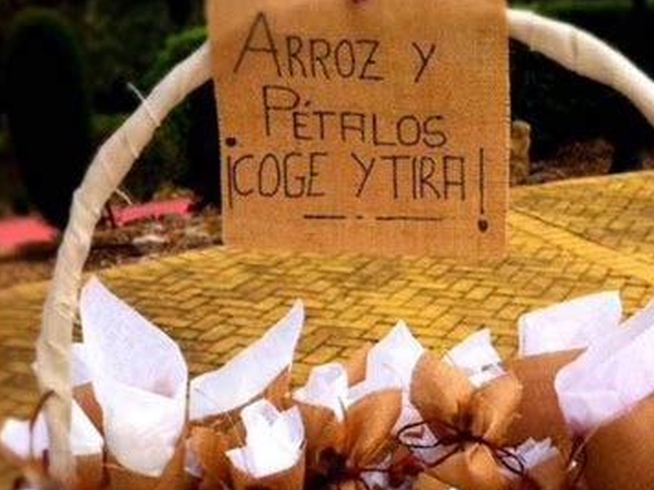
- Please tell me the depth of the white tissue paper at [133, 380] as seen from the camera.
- Its depth is about 96.3 cm.
